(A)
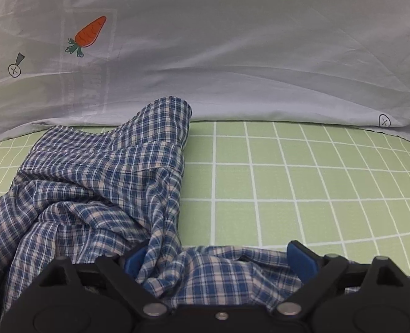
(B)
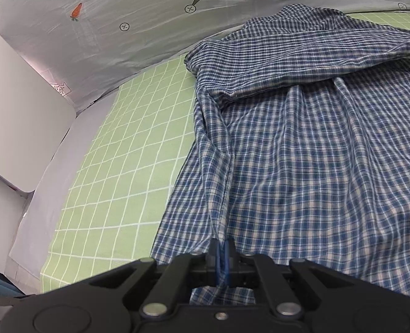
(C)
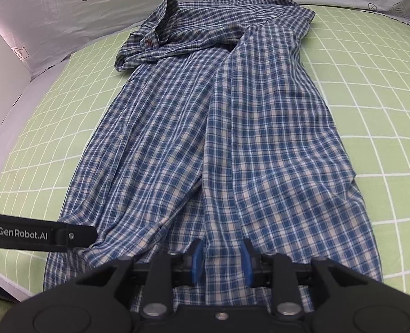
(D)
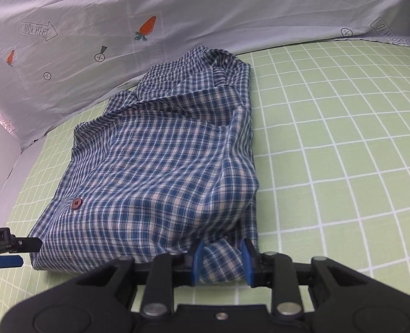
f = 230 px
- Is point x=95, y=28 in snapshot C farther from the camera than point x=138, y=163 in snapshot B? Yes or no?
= Yes.
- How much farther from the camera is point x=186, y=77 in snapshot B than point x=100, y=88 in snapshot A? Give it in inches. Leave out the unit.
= 7.3
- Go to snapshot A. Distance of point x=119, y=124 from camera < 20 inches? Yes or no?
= Yes.
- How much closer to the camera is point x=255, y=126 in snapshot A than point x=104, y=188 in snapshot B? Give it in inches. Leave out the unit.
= 3.0
